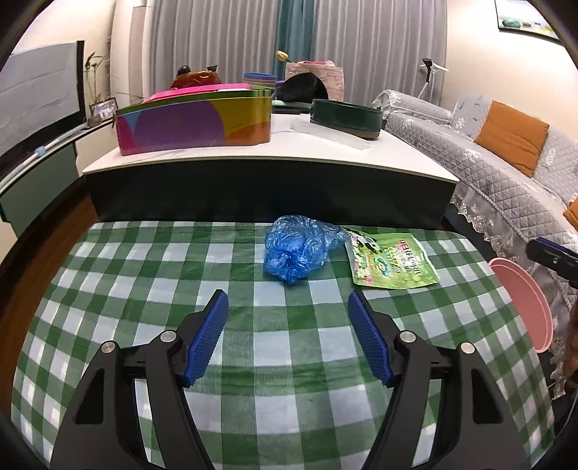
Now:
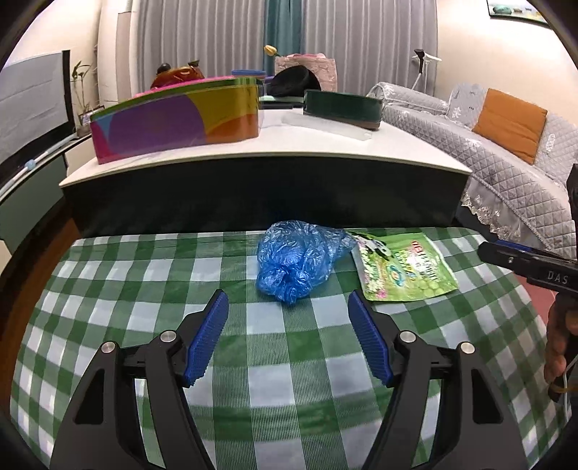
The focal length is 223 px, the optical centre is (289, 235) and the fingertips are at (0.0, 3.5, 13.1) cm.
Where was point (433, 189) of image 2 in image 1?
[423, 195]
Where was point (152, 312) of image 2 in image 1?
[170, 287]
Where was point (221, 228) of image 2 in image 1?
[232, 219]
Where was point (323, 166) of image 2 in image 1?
[324, 170]
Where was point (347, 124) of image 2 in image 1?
[348, 134]
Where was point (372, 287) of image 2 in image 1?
[361, 274]
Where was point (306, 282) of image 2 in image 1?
[305, 265]
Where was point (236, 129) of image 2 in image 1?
[251, 134]
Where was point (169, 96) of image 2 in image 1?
[194, 100]
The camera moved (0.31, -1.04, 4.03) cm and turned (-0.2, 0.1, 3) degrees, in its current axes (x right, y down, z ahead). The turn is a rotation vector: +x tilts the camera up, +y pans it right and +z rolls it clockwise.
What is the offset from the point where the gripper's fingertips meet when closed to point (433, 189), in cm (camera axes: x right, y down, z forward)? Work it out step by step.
Match in image 1: (423, 195)
Lens distortion: too large to triangulate
Estimated depth ≈ 23.9 cm
Right of the camera ≈ 18.7 cm
Down from the camera ≈ -6.0 cm
Offset = (right, down, depth) - fingertips = (18.7, -6.0, 23.9) - (0.0, 3.5, 13.1) = (18.7, -9.5, 10.8) cm
Between the fingers? no
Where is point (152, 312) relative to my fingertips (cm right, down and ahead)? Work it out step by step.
Match in image 1: (170, 287)
Lens distortion: too large to triangulate
Estimated depth ≈ 16.9 cm
Right of the camera ≈ -12.7 cm
Down from the camera ≈ 7.1 cm
Offset = (right, down, depth) - fingertips = (-12.7, 7.1, 16.9) - (0.0, 3.5, 13.1) = (-12.7, 3.6, 3.8) cm
Between the fingers? no
